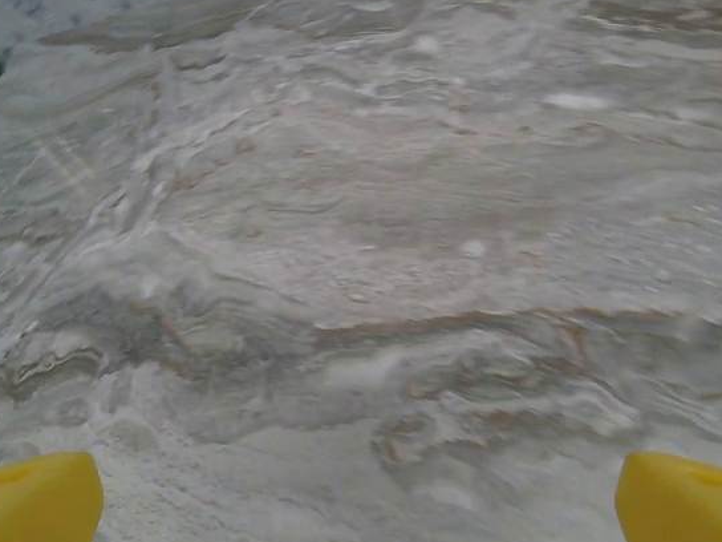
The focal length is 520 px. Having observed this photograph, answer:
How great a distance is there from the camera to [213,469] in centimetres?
22.3

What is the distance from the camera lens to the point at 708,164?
0.26 meters

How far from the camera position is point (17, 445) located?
0.25 meters

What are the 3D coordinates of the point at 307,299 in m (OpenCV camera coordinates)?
(-0.027, 0.014, 0.262)

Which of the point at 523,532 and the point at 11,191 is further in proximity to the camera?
the point at 11,191

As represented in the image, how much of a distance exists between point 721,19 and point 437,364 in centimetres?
27.0

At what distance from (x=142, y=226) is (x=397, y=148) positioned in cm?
16.2

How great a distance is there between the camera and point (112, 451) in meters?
0.24

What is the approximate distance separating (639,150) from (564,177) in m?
0.04

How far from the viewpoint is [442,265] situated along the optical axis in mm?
256

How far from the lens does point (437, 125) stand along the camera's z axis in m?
0.31

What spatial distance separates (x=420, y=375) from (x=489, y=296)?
4.9cm

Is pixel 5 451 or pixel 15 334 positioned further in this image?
pixel 15 334

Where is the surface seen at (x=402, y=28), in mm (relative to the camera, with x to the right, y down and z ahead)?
(29, -171, 371)

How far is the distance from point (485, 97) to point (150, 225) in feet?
0.71

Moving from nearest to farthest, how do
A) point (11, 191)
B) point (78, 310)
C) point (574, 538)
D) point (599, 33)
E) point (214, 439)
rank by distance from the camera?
point (574, 538) → point (214, 439) → point (78, 310) → point (599, 33) → point (11, 191)

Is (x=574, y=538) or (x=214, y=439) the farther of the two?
(x=214, y=439)

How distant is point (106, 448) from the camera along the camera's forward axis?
0.784 ft

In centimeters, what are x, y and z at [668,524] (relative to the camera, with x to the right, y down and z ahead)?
(4.7, 3.9, 7.9)

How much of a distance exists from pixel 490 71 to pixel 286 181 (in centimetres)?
14.4

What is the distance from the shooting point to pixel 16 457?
246 millimetres

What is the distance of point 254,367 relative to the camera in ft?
0.81

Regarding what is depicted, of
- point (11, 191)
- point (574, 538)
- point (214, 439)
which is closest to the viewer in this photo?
point (574, 538)
